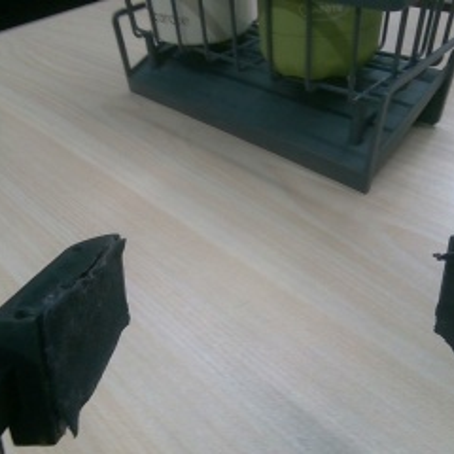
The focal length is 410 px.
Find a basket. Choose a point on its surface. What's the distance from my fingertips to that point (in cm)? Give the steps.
Where the fingertips would meet: pixel (275, 250), depth ≈ 11.2 cm
Basket: pixel (288, 106), depth ≈ 26.8 cm
Ahead = object depth − fingertip depth = 26.8 − 11.2 = 15.6 cm
Right of the fingertips ≈ 2.1 cm
Down from the fingertips ≈ -8.5 cm
Distance = √(ahead² + right² + down²) = √(15.6² + 2.1² + (-8.5)²) = 17.9 cm
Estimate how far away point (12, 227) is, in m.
0.234
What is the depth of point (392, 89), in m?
0.194
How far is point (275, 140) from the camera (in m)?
0.259
